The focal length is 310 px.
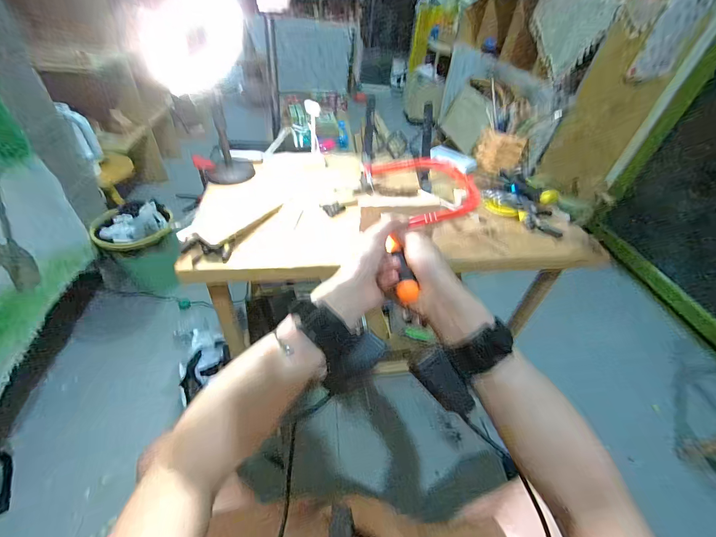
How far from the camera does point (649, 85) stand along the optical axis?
1266 millimetres

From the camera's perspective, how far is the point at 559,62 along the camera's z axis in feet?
4.470

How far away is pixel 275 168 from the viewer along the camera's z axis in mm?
743

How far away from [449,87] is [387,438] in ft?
7.914

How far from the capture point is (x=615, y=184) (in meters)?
1.460

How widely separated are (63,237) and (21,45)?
0.513 meters

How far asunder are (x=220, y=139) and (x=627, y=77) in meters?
1.539

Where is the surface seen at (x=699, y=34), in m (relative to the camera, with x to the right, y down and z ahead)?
(1.216, -0.834, 1.117)

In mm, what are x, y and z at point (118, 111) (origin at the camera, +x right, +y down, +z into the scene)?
(-1108, -725, 1446)

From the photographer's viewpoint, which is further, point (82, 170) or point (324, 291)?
point (82, 170)

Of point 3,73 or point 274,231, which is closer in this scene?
point 274,231

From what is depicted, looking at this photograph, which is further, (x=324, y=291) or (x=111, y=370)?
(x=111, y=370)

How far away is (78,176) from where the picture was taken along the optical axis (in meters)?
1.051

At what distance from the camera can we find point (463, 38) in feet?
7.370

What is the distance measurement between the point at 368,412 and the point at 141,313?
0.899 m

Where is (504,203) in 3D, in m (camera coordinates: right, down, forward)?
(0.326, -0.144, 0.698)

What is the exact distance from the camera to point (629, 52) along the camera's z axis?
3.852ft

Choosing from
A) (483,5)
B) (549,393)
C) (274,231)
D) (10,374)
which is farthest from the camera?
(483,5)

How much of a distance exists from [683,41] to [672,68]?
0.115 m

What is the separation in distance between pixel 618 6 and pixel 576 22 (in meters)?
0.215

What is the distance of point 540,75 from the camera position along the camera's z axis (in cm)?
149.5

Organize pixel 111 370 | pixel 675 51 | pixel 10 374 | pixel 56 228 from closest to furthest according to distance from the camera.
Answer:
pixel 10 374 → pixel 56 228 → pixel 111 370 → pixel 675 51

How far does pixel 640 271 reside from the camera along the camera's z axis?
149.5 centimetres
